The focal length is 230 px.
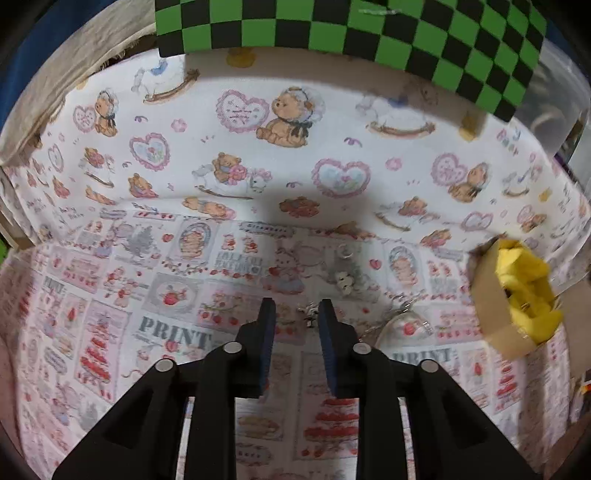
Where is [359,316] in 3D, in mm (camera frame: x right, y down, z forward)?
(45, 49, 149)

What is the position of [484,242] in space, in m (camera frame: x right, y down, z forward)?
(0.194, -0.004, 0.172)

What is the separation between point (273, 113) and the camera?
10.5 cm

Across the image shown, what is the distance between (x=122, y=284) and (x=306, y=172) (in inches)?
6.35

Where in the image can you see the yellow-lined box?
(517, 295)

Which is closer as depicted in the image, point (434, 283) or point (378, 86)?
point (378, 86)

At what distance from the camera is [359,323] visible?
0.15 meters

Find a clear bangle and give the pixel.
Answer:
(405,327)

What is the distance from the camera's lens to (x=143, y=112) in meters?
0.10

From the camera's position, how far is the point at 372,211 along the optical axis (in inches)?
6.24

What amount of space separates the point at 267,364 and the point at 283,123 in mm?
115

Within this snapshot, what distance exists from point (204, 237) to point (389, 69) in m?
0.17

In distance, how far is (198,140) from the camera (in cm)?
11.8

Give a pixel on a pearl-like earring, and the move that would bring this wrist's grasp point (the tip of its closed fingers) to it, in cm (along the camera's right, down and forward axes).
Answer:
[344,283], offset (3.7, -0.8, 3.1)

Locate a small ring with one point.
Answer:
(346, 251)

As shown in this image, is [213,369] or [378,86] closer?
[213,369]

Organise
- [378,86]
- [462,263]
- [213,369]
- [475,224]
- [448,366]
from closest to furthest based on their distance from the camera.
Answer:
[213,369], [378,86], [448,366], [475,224], [462,263]

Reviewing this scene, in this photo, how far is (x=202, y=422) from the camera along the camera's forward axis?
40mm

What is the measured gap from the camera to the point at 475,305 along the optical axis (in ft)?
0.51

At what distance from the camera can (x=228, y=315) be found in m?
0.14

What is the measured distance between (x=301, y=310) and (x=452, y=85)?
155 millimetres
